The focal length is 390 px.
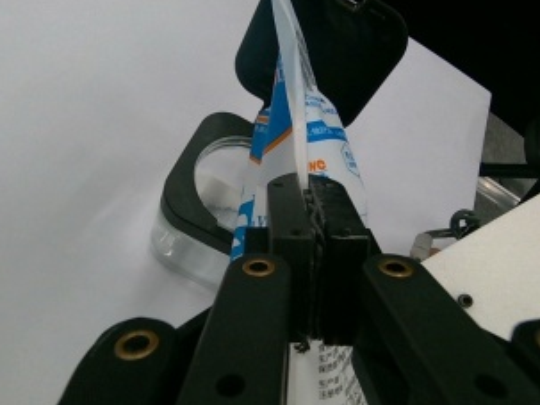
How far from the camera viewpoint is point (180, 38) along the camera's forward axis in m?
0.34

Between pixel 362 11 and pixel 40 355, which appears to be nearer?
pixel 362 11

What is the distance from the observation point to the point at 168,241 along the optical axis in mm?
247

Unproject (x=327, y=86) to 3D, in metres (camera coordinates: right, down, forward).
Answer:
(0.030, -0.061, 0.206)

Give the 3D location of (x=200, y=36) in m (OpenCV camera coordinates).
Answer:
(-0.063, -0.151, 0.350)

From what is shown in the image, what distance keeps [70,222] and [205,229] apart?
111 millimetres

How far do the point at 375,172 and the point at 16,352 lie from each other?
0.967ft

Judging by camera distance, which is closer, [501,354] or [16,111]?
[501,354]

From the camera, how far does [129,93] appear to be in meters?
0.30

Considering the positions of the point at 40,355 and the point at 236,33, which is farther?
the point at 236,33

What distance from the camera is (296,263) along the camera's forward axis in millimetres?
83

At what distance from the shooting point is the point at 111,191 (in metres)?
0.26

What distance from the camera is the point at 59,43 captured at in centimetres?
29.4

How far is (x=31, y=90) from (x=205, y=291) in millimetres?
188

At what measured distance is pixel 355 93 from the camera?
20.5 cm

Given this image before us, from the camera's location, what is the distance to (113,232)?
24.7 centimetres

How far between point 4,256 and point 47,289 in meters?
0.03
